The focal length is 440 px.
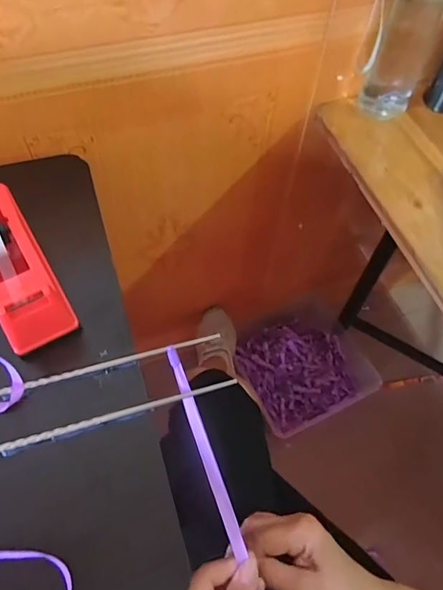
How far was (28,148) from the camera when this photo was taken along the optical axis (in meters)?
0.550

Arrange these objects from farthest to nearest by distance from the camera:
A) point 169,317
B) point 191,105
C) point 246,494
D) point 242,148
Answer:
point 169,317 → point 242,148 → point 191,105 → point 246,494

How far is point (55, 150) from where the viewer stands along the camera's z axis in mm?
564

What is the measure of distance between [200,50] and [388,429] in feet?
3.431

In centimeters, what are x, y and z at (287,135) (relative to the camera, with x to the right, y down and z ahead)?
(10.2, -24.8, 68.7)

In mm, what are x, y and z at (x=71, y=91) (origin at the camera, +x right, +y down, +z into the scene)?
(-179, -242, 523)

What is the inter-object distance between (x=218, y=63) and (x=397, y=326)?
98.2 cm

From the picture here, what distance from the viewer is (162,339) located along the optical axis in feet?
3.459

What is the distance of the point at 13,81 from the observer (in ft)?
1.612

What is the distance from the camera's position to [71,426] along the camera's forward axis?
36.3cm

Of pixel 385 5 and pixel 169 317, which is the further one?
pixel 169 317

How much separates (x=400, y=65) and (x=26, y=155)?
51.5 centimetres

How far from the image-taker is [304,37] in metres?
0.570

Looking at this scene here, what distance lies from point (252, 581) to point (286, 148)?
0.597 metres

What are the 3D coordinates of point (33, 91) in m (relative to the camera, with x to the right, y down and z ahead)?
(-0.218, -0.235, 0.508)

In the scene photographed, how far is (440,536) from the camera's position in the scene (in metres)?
1.060

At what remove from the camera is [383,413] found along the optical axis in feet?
4.021

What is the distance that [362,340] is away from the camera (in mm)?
1186

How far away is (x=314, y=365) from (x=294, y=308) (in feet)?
0.645

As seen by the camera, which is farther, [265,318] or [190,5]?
[265,318]

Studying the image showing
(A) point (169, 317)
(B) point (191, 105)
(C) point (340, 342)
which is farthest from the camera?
(C) point (340, 342)

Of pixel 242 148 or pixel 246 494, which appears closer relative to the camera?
pixel 246 494

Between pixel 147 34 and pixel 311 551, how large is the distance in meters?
0.545
